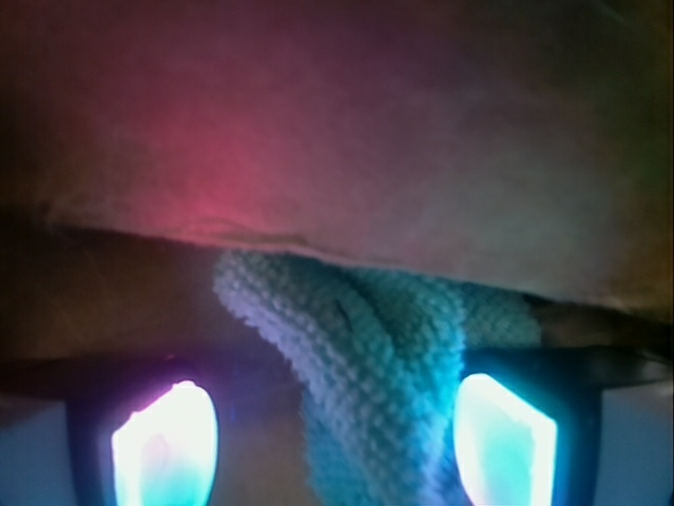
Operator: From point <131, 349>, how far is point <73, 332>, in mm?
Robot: 14 millimeters
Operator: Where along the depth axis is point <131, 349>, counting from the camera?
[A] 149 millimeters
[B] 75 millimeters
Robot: [B] 75 millimeters
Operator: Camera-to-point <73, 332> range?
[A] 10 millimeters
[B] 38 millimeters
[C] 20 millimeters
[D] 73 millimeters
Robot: [D] 73 millimeters
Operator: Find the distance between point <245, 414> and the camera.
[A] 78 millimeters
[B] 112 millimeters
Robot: [A] 78 millimeters
